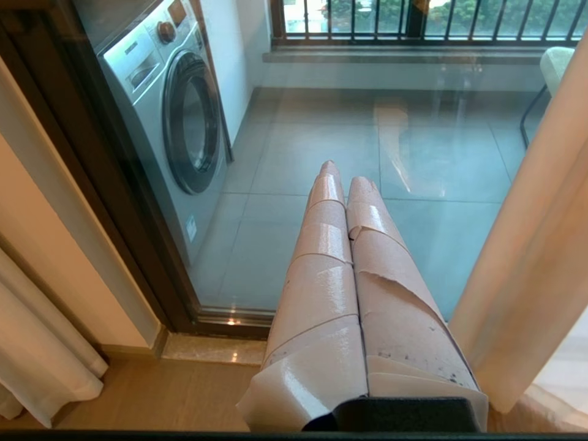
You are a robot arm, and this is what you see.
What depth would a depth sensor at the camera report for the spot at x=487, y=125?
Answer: 68.7 centimetres.
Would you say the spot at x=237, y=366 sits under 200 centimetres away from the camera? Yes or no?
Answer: yes
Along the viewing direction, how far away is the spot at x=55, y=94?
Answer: Roughly 73.5 centimetres from the viewpoint.
